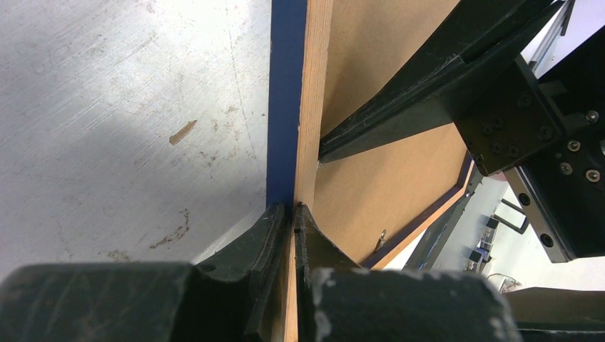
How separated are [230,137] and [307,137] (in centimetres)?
3.3

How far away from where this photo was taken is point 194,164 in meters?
0.121

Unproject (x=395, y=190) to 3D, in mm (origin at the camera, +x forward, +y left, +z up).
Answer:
(258, -79, -13)

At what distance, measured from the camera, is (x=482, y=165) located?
0.522ft

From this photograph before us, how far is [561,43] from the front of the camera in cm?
68.7

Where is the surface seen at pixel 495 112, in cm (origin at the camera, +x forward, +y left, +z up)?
(14.1, -9.0, 2.9)

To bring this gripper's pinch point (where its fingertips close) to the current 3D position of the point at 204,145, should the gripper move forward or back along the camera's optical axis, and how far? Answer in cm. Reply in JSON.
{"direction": "back", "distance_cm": 2.8}

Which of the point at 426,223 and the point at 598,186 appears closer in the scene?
the point at 598,186

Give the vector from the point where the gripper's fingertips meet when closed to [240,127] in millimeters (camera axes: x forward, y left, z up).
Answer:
(-19, 20, 37)

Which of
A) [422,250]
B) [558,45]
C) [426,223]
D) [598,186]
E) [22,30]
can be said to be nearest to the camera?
[22,30]

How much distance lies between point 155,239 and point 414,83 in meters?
0.120

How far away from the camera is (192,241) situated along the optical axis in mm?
133

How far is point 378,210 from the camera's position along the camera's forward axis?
0.804ft

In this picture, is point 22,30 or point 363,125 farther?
point 363,125

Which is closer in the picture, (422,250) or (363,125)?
(363,125)

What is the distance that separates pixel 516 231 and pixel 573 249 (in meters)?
2.363

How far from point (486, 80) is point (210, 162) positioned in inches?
4.79

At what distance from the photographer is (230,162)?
13.3 cm

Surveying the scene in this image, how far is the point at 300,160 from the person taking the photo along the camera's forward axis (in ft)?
0.447

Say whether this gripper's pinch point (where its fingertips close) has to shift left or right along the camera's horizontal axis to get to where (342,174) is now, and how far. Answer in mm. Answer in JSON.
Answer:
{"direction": "right", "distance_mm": 30}

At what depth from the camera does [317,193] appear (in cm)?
17.0

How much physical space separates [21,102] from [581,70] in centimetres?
18.4

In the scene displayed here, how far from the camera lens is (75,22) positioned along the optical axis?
0.080 m

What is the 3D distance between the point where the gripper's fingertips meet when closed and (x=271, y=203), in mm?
11

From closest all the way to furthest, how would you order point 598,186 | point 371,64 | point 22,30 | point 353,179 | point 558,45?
1. point 22,30
2. point 598,186
3. point 371,64
4. point 353,179
5. point 558,45

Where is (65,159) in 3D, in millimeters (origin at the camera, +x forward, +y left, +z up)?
(88, 68, 5)

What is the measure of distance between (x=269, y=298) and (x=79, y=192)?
6.7 centimetres
